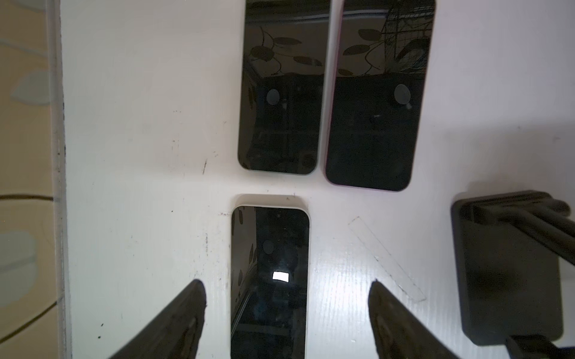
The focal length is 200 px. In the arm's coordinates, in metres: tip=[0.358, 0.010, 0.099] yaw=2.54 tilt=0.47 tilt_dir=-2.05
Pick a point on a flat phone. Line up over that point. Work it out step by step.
Flat phone: at (270, 239)
Spot straight below the gripper: (292, 239)
Offset right in the image ≈ -0.020 m
Offset up in the image ≈ -0.001 m
Image right, in the arm's axes = (cos(yaw), sin(yaw)) = (cos(2.54), sin(2.54)) = (-0.824, 0.566)
Image up, in the arm's axes = (-sin(yaw), cos(yaw)) = (-0.566, -0.824)
Move = offset right * image right + offset up * image up = -0.020 * (-0.824, 0.566) + (-0.001) * (-0.566, -0.824) = (0.017, -0.010) m
Target = tip + move = (0.358, 0.010) + (0.017, -0.010) = (0.375, 0.000) m
Distance to move = sqrt(0.017^2 + (-0.010)^2) = 0.01972 m
Lined up to begin with (within 0.02 m)? 0.01972 < 0.02, so yes
